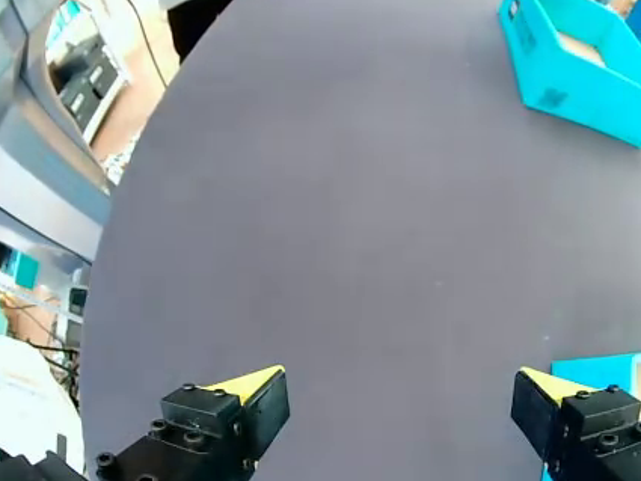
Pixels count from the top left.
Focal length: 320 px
The picture puts the point at 257,419 at a depth of four inches.
The picture puts the point at 365,242 at a depth of fourteen inches.
The picture puts the point at 412,86 at a depth of seventeen inches.
The picture puts the point at 412,391 at a depth of twelve inches.
The picture puts the point at 359,202 at a depth of fifteen inches.
The picture puts the point at 322,106 at a depth of seventeen inches.
